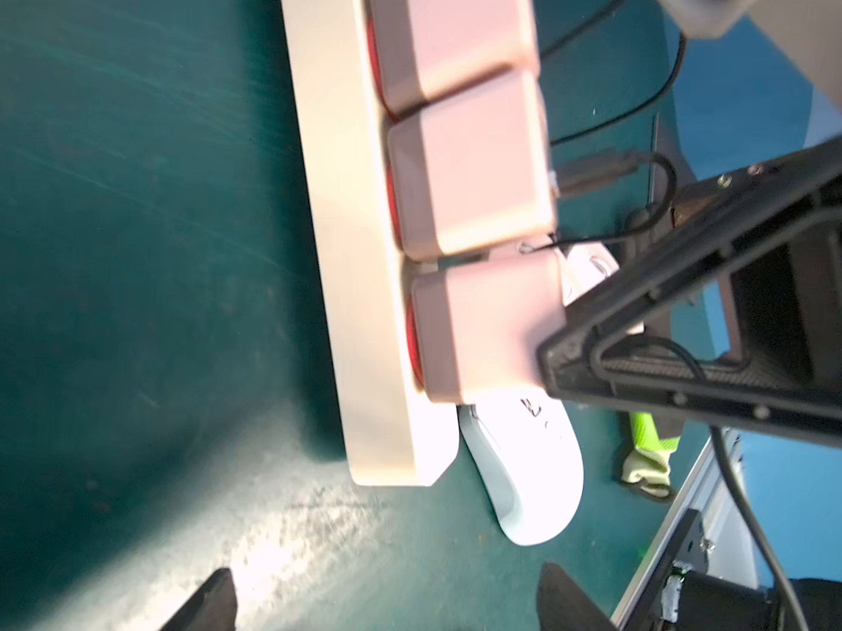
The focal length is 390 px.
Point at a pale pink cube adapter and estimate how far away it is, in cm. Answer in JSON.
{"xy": [454, 14], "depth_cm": 10.4}
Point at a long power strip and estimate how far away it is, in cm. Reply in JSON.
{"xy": [399, 431], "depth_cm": 13.2}
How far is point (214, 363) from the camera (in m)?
0.13
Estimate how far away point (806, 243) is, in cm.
8.9
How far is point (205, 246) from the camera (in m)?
0.13
